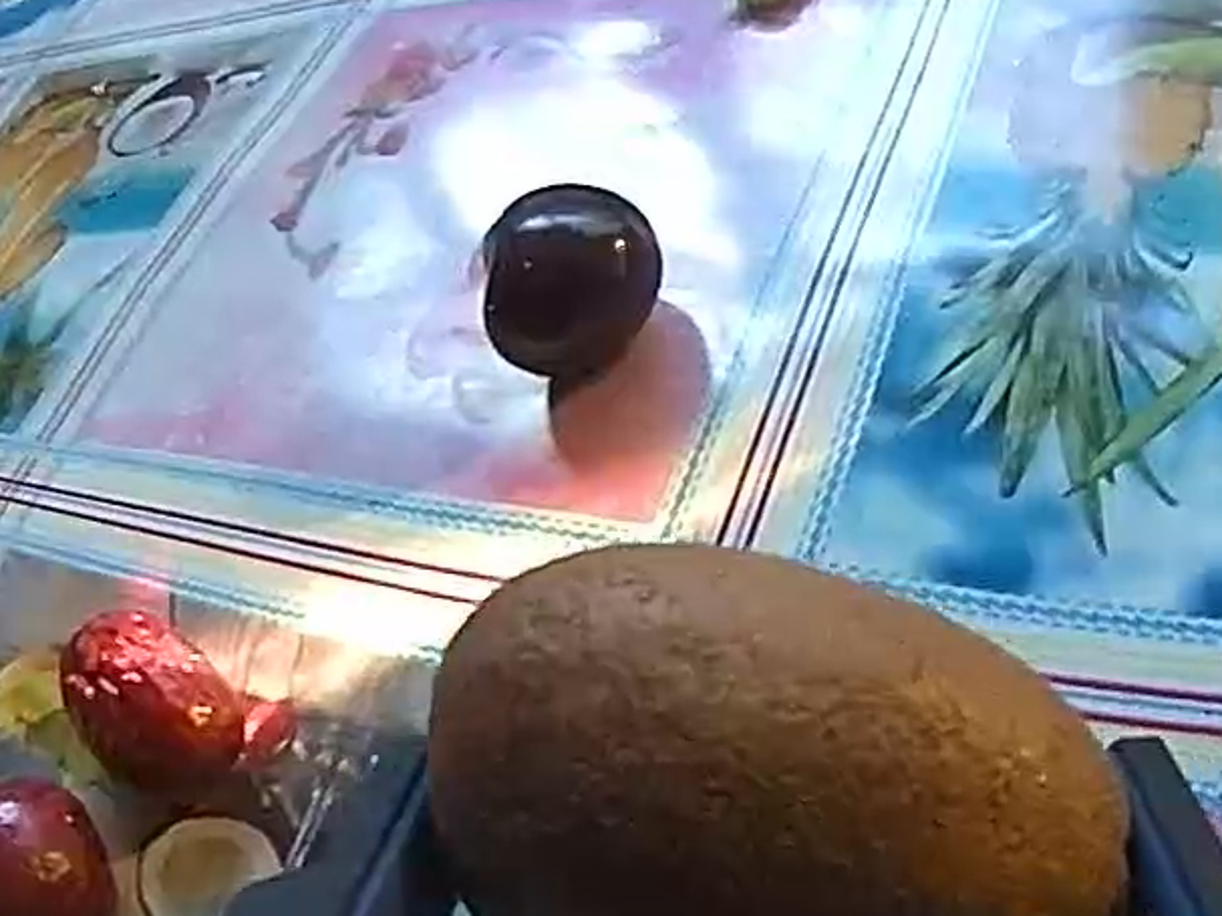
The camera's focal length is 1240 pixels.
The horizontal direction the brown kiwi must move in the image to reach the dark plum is left.
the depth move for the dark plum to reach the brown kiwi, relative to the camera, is closer
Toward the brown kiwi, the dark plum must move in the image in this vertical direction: down.
